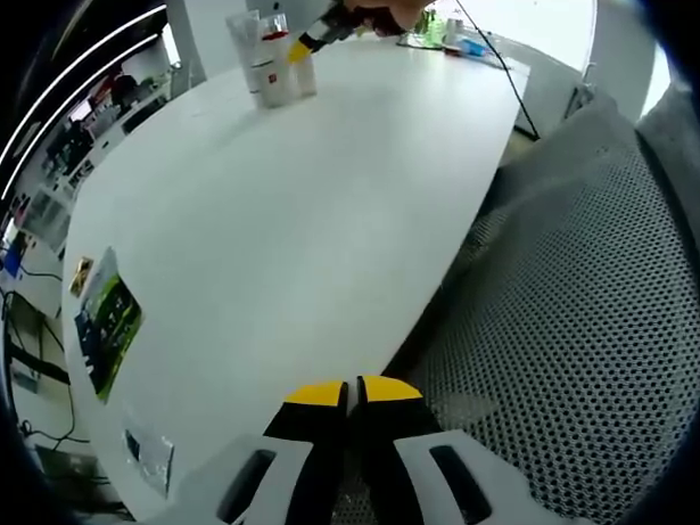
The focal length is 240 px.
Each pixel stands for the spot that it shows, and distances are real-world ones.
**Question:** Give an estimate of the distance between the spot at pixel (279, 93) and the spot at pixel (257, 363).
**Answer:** Approximately 0.379 meters

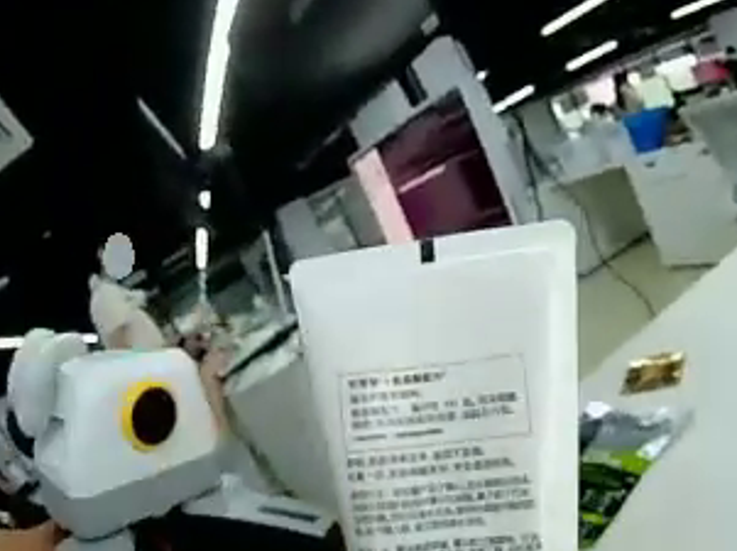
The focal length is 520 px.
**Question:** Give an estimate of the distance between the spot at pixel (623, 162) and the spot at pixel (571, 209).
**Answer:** Approximately 0.835 meters

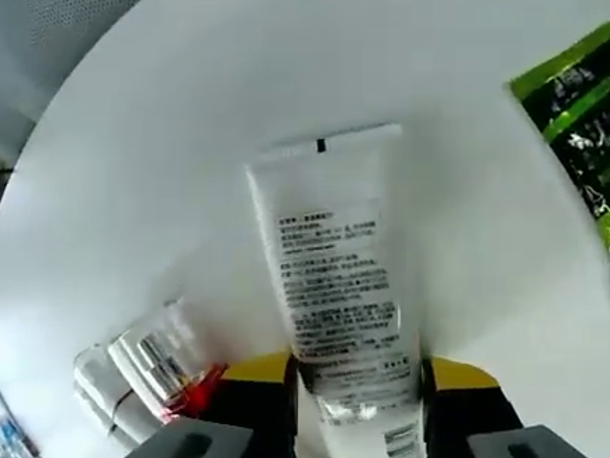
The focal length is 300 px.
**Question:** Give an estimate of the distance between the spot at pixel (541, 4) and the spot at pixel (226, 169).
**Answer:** Approximately 0.177 meters

